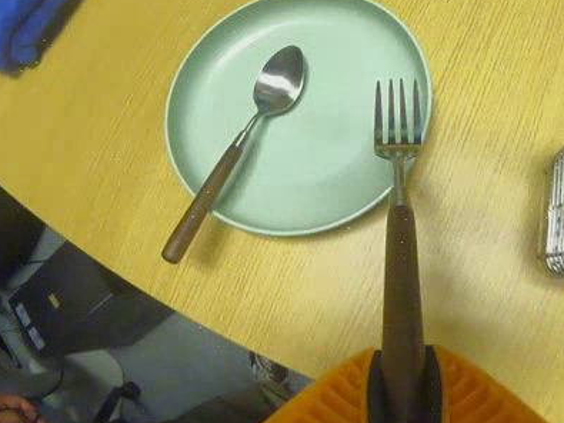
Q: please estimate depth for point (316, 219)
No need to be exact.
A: 0.33 meters
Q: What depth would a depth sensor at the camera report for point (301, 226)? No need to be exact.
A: 0.33 meters
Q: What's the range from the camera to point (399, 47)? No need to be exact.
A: 0.33 meters
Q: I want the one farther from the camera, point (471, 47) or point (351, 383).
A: point (471, 47)
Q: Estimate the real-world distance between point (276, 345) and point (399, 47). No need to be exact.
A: 0.27 meters
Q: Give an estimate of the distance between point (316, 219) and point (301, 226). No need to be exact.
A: 0.01 meters
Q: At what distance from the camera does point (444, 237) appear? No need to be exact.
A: 0.31 meters
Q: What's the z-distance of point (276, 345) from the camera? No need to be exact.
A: 0.34 meters
